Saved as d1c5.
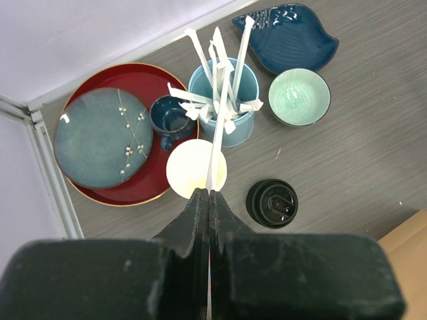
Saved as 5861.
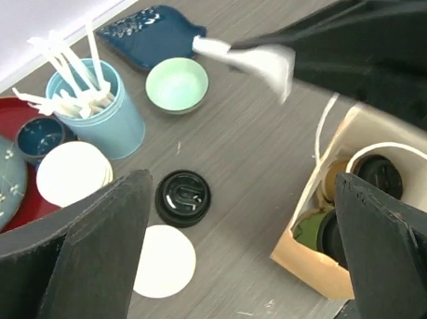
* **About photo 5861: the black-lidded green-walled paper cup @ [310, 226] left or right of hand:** right
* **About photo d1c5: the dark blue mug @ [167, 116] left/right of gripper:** left
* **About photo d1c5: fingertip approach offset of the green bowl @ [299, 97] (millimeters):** 338
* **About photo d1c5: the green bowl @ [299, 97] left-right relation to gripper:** right
